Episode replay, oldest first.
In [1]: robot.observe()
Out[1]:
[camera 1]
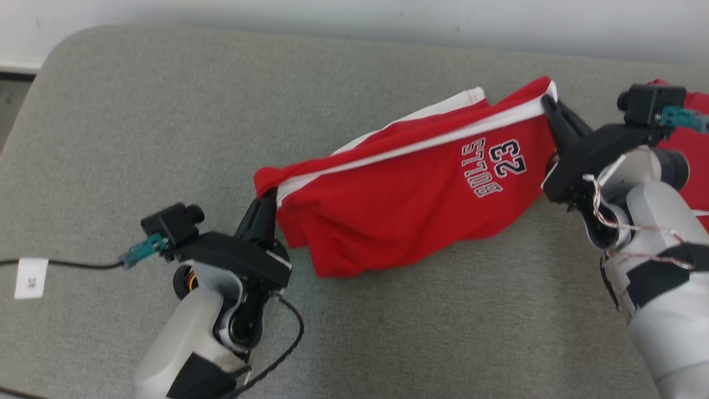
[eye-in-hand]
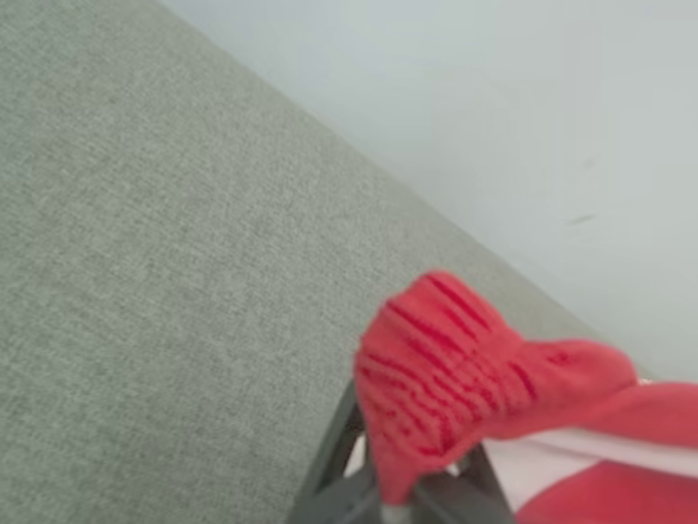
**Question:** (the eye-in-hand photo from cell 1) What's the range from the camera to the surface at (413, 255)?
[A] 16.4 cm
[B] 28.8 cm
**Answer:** [B]

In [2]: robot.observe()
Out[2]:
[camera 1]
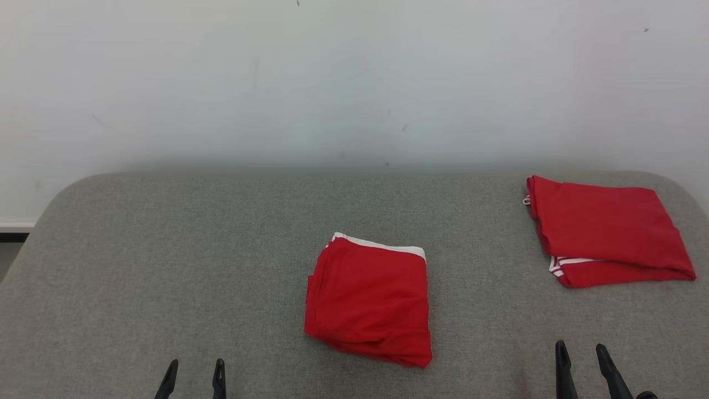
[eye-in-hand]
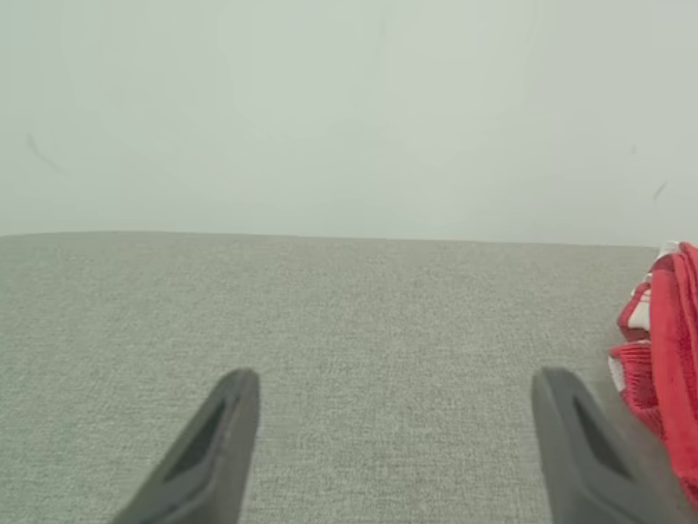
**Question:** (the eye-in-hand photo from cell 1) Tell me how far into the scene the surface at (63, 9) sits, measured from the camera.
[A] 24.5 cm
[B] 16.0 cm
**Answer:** [A]

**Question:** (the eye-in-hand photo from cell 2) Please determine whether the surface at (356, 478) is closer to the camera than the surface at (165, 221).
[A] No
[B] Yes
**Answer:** [B]

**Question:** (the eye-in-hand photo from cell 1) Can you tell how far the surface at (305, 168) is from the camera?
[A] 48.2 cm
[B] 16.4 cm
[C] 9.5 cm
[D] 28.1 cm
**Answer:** [D]

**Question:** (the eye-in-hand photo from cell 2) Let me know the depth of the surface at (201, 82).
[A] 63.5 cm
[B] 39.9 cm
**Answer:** [A]

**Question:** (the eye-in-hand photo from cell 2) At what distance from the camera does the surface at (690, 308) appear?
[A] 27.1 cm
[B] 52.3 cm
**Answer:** [A]

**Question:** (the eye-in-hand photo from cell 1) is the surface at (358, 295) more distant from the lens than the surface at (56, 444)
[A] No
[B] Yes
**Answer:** [B]

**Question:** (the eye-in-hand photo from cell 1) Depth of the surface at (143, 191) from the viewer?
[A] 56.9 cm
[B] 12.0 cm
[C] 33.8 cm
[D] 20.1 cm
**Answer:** [D]

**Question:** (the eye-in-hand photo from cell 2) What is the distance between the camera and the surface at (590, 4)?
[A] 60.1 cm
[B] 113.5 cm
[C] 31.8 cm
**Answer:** [A]

